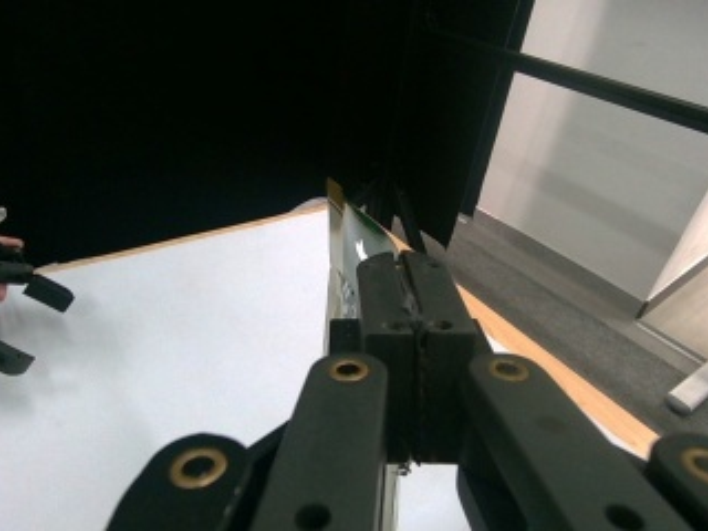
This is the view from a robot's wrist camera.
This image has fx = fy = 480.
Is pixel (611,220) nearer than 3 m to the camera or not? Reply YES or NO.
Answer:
YES
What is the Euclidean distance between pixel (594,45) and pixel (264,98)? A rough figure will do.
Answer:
~1.1 m
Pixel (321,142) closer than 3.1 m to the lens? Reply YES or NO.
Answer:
YES
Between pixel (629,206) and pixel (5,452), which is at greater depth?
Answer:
pixel (629,206)
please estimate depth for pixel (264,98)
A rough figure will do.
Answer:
~1.2 m
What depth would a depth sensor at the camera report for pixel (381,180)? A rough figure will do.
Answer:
~1.7 m
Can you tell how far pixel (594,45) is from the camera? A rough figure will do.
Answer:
~1.5 m
